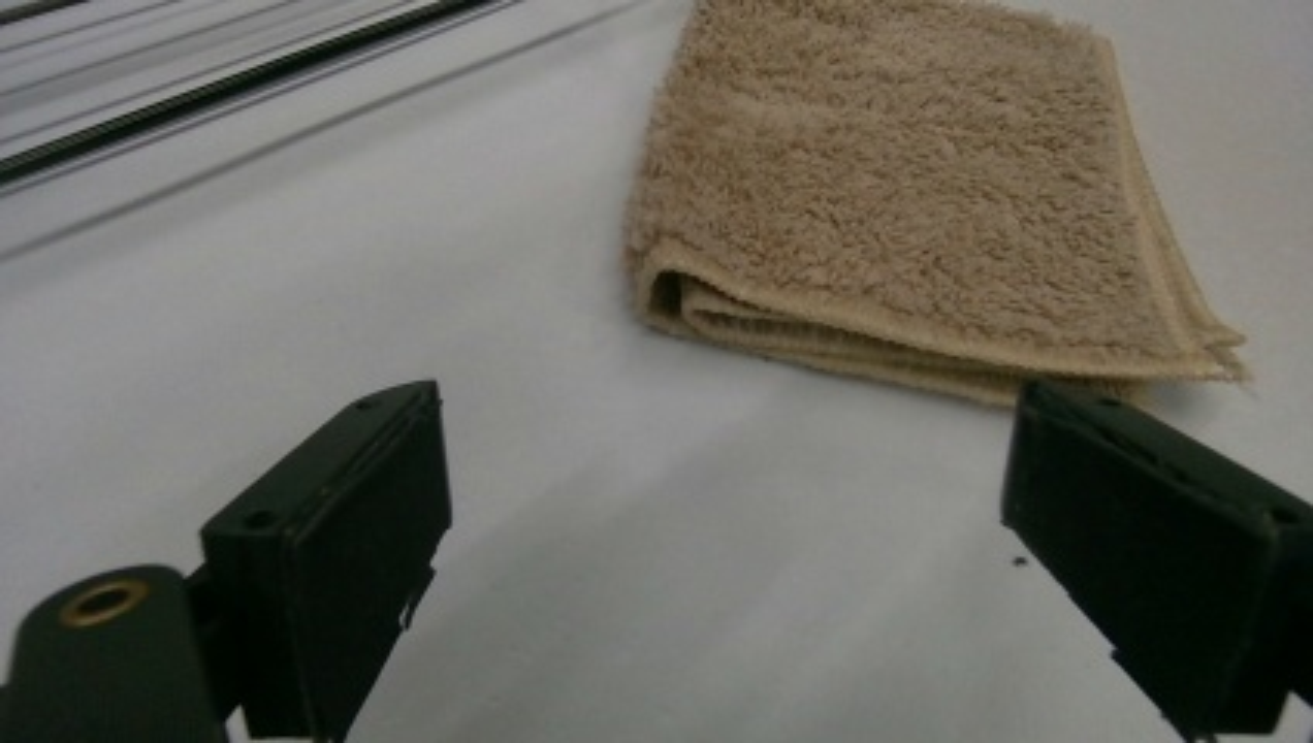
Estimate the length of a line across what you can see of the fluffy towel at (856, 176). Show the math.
Actual span ≈ 12.5 cm
Opposite edges: (650, 136), (1172, 239)
Apparent span = √((1172 - 650)² + (239 - 136)²) = 532 px
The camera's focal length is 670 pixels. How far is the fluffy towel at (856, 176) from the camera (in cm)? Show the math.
Distance from the camera = focal length · actual span / apparent span = 670 · 12.5 / 532 = 15.7 cm
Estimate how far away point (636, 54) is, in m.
0.200
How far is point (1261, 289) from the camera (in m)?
0.169
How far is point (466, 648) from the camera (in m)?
0.114
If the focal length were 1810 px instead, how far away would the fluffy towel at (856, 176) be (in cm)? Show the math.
Distance from the camera = focal length · actual span / apparent span = 1810 · 12.5 / 532 = 42.5 cm
